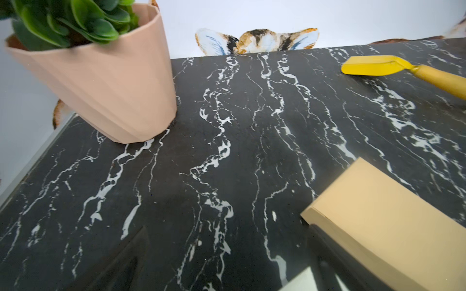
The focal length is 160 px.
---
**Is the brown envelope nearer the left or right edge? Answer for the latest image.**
Right.

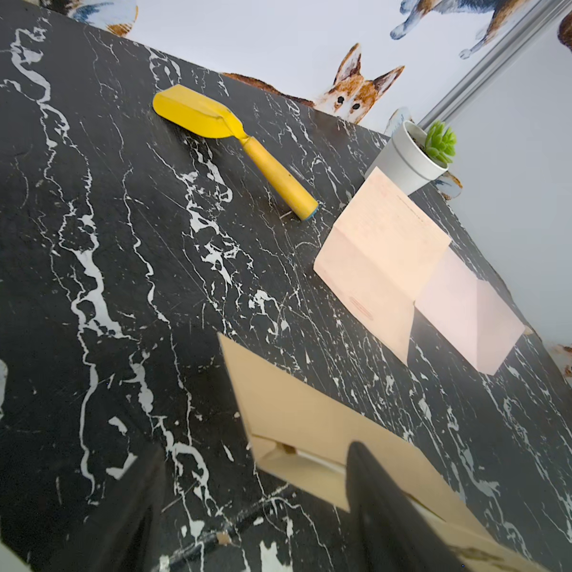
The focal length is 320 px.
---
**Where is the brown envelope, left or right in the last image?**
Right.

